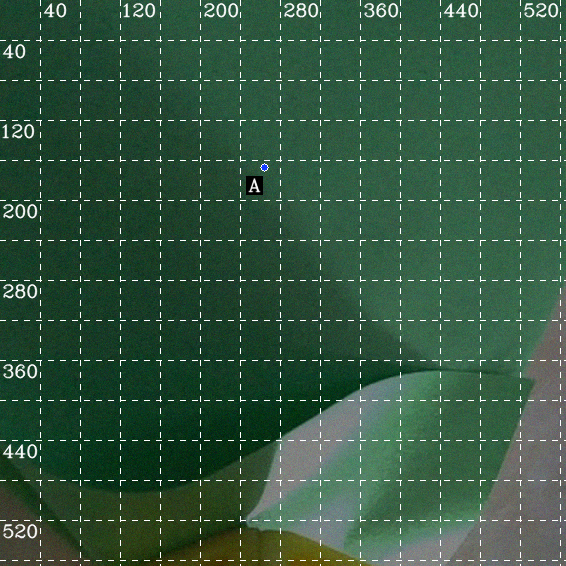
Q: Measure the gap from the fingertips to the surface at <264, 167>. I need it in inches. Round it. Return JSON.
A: {"estimate_in": 2}
